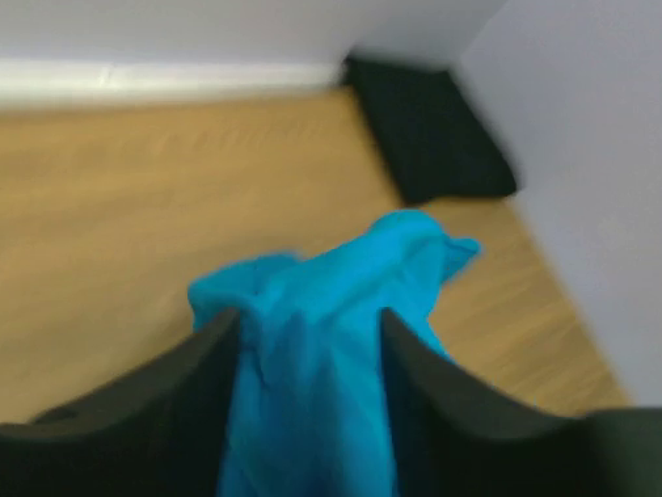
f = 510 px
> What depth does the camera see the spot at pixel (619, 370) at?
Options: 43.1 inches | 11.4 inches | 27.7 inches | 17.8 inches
27.7 inches
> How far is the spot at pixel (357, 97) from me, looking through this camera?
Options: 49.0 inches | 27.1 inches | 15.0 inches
27.1 inches
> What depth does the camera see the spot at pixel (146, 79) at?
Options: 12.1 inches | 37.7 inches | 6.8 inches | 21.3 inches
21.3 inches
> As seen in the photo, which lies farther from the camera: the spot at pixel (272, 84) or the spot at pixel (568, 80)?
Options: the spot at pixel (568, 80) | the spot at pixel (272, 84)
the spot at pixel (568, 80)
